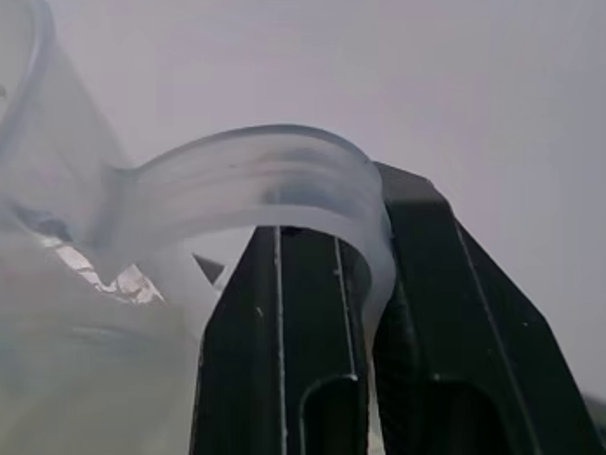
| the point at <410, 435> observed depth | 67 mm |
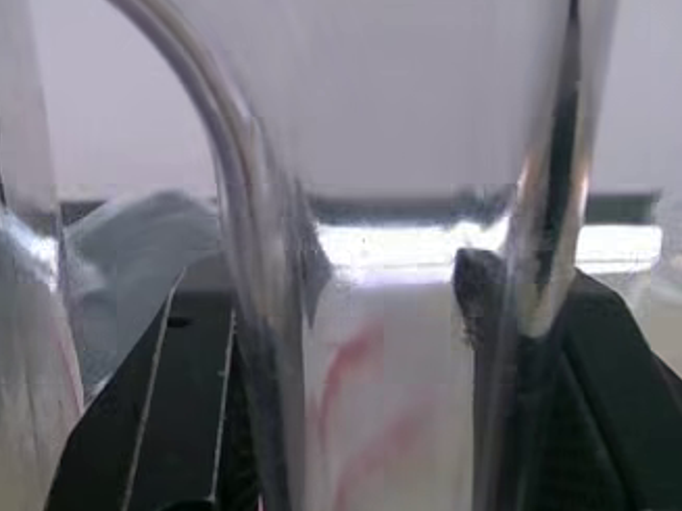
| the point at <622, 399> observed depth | 68 mm |
